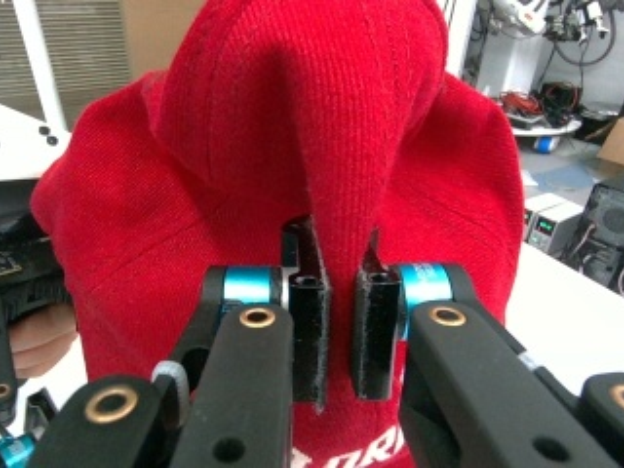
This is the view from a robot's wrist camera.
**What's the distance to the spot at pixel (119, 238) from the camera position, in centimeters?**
11.3 centimeters

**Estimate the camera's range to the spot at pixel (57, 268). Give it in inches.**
7.3 inches

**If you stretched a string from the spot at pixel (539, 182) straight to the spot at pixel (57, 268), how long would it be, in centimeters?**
257.1 centimeters

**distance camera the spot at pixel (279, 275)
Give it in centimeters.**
8.9 centimeters

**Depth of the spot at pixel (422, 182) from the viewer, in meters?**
0.135 meters

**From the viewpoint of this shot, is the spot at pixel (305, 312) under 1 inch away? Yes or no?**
no

